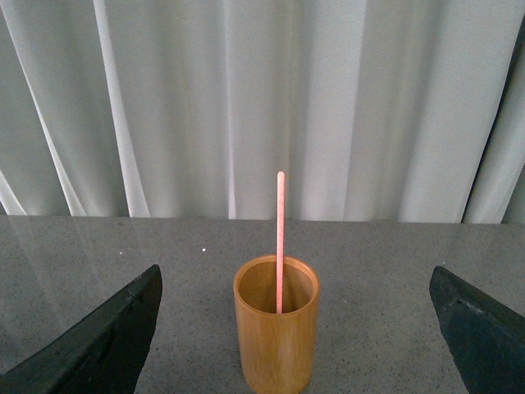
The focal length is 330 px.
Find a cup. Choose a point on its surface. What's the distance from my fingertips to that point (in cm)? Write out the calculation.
Where the fingertips would meet: pixel (288, 274), depth: about 10.0 cm
Cup: pixel (276, 342), depth: about 29.6 cm
Ahead = object depth - fingertip depth = 29.6 - 10.0 = 19.6 cm
Right of the fingertips: about 0.4 cm
Down from the fingertips: about 10.6 cm
Total distance = sqrt(ahead^2 + right^2 + down^2) = sqrt(19.6^2 + 0.4^2 + 10.6^2) = 22.3 cm
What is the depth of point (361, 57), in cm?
47.8
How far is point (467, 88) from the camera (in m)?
0.508
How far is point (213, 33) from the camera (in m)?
0.507
